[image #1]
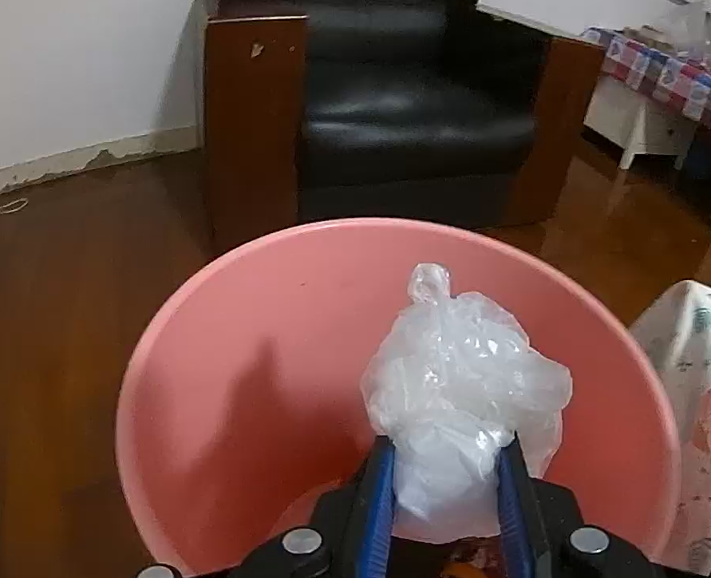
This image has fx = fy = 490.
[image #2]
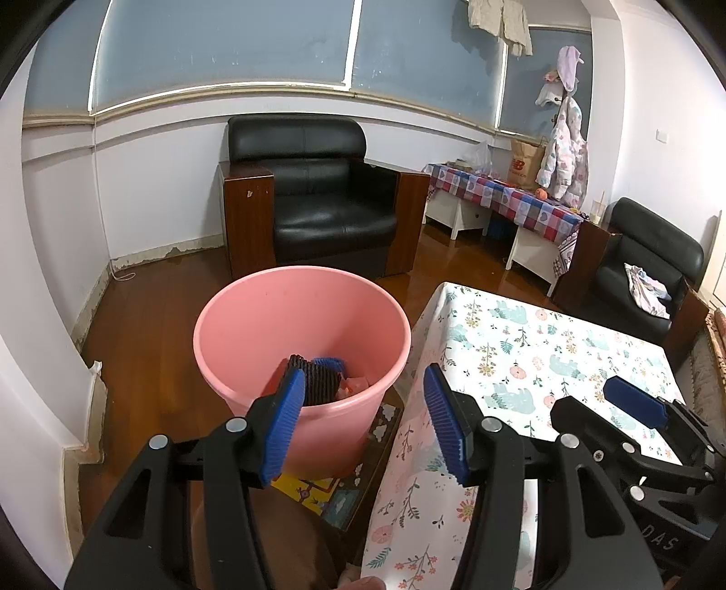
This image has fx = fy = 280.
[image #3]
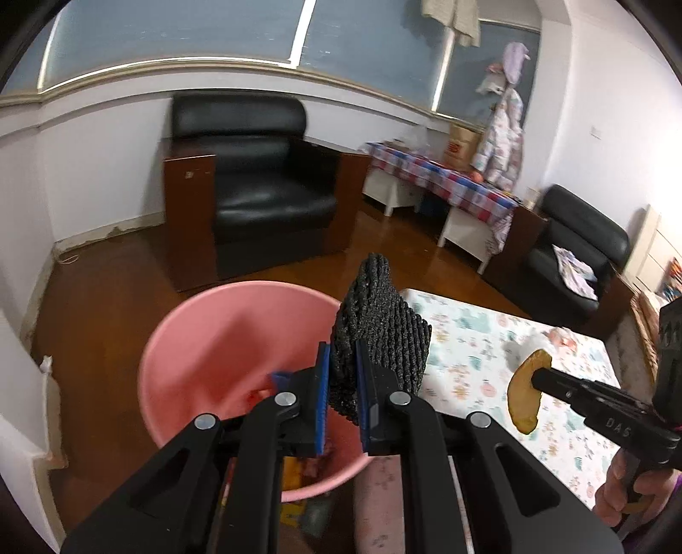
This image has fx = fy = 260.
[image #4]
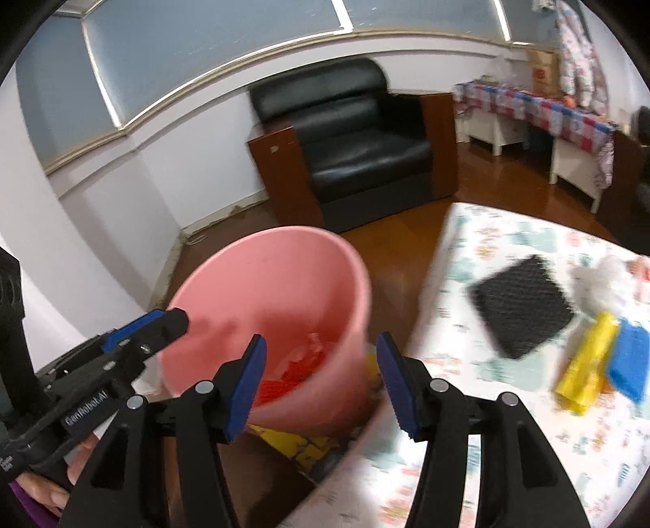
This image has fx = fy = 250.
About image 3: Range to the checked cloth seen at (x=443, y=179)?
The range from the camera to the checked cloth seen at (x=443, y=179) is 1.550 m.

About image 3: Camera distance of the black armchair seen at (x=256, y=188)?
The depth of the black armchair seen at (x=256, y=188) is 1.052 m.

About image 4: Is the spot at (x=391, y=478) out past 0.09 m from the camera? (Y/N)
Y

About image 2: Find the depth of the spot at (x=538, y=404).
The spot at (x=538, y=404) is at a depth of 0.253 m.

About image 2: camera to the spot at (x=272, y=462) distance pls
The distance between the lens and the spot at (x=272, y=462) is 0.071 m.

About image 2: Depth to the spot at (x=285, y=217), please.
From the lens, the spot at (x=285, y=217) is about 1.048 m away.

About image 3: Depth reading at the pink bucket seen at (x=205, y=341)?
From where the picture was taken, the pink bucket seen at (x=205, y=341) is about 0.263 m away.

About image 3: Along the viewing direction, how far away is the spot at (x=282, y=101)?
Along the camera's viewing axis, the spot at (x=282, y=101) is 1.233 m out.

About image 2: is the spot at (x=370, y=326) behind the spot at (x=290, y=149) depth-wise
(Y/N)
N

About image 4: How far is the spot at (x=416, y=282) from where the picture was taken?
Measured from the camera, the spot at (x=416, y=282) is 0.837 m away.

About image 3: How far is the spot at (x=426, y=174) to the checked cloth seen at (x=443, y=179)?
Taking depth into account, the spot at (x=426, y=174) and the checked cloth seen at (x=443, y=179) are 0.135 m apart.

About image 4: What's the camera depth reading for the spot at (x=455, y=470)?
Relative to the camera, the spot at (x=455, y=470) sits at a depth of 0.040 m.

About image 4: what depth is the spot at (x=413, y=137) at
The camera is separated from the spot at (x=413, y=137) by 0.955 m.

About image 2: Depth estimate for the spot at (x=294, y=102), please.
The distance between the lens and the spot at (x=294, y=102) is 1.274 m.

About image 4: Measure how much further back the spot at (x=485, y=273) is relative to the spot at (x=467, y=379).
The spot at (x=485, y=273) sits deeper in the scene than the spot at (x=467, y=379), by 0.053 m.

